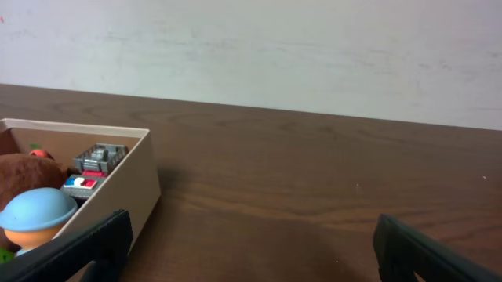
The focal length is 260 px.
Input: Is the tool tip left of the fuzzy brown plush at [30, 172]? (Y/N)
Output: N
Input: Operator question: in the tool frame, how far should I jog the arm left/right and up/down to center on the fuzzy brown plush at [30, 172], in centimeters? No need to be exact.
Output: The alignment correction needed for the fuzzy brown plush at [30, 172] in the tool frame is 22 cm to the left and 6 cm down.
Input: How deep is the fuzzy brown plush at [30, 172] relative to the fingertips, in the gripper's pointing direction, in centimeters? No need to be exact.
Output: Depth-wise, along the approach, the fuzzy brown plush at [30, 172] lies in front of the fingers by 14 cm.
